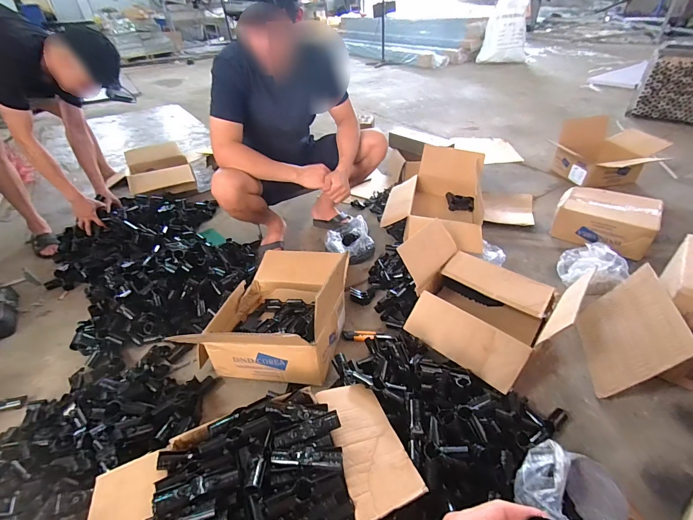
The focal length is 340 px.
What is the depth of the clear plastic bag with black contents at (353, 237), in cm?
137.8
